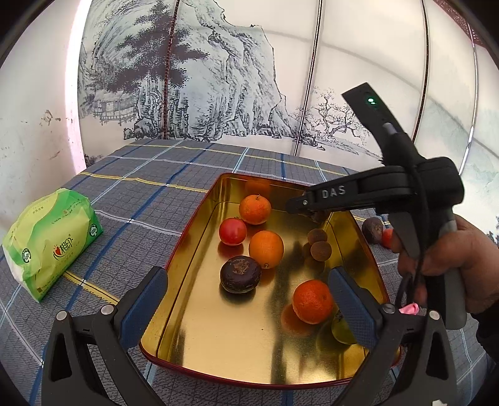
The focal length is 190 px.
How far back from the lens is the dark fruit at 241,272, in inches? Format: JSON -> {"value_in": 6.2}
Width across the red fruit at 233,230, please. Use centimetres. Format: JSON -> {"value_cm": 3.0}
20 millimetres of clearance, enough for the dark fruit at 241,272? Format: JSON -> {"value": false}
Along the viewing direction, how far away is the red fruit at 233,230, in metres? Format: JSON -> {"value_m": 0.201}
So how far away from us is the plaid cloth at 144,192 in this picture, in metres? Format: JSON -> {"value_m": 0.284}
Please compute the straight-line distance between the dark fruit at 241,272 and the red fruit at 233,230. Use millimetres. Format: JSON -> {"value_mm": 54}
